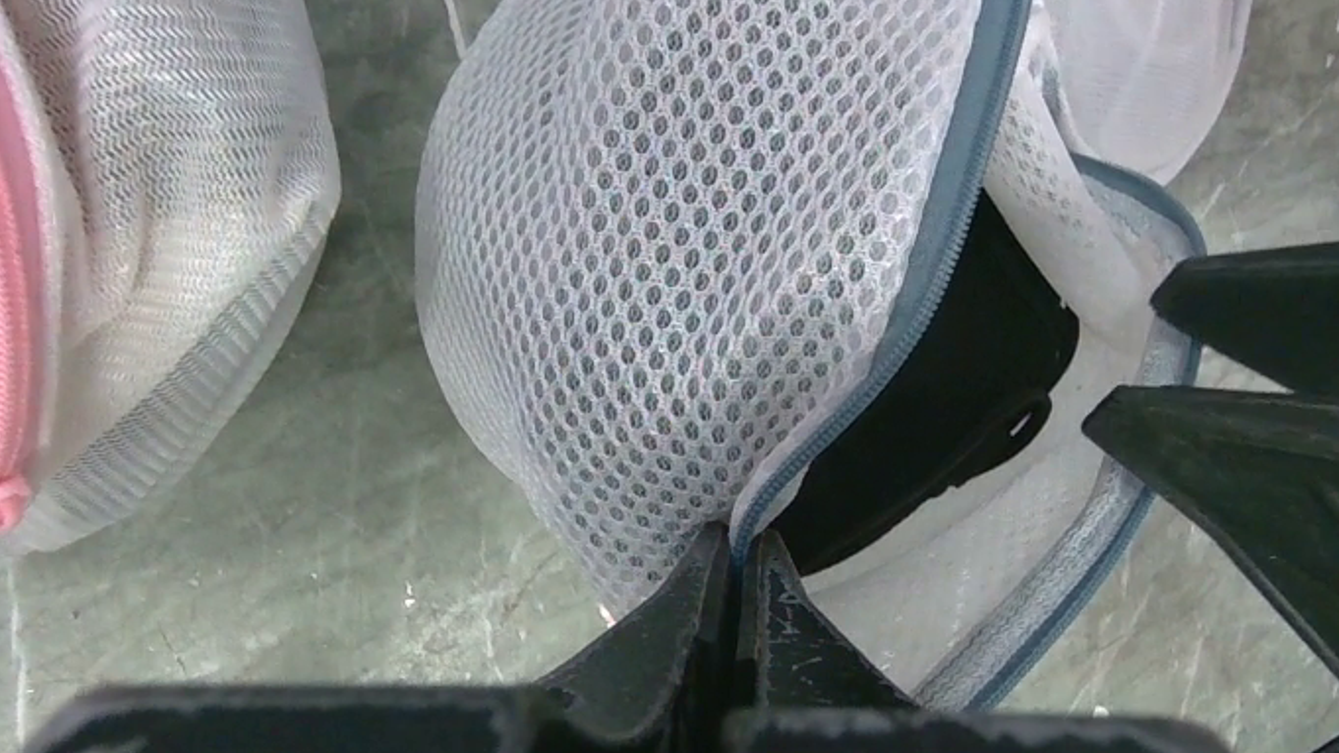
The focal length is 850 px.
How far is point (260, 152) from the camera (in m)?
0.123
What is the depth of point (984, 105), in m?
0.117
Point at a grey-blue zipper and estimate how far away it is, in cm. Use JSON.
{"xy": [1005, 2], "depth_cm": 11.9}
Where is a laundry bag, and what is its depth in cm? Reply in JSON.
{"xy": [761, 185], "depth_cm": 12.5}
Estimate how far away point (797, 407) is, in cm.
12.7
